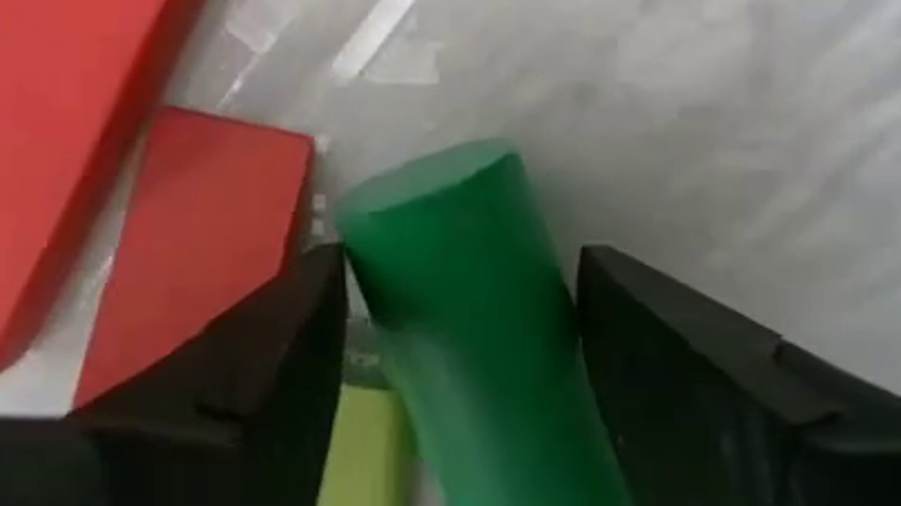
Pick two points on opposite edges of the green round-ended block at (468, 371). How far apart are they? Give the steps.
True size ≈ 2.7 cm
Edge pixels: (401, 395), (576, 334)
Size in the image = √((576 − 401)² + (395 − 334)²) = 185 px
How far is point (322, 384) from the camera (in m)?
0.089
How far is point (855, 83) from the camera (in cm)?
11.3
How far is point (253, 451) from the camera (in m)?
0.062
